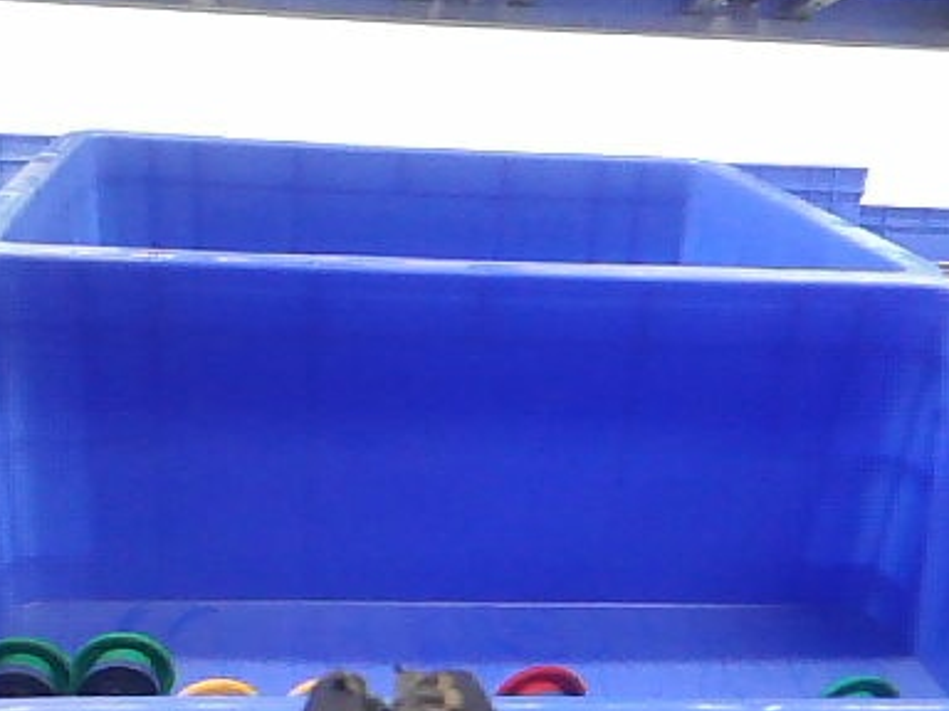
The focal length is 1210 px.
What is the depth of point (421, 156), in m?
0.757
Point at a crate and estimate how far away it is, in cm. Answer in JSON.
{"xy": [102, 188], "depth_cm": 75.8}
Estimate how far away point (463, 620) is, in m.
0.548
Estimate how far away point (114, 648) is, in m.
0.453
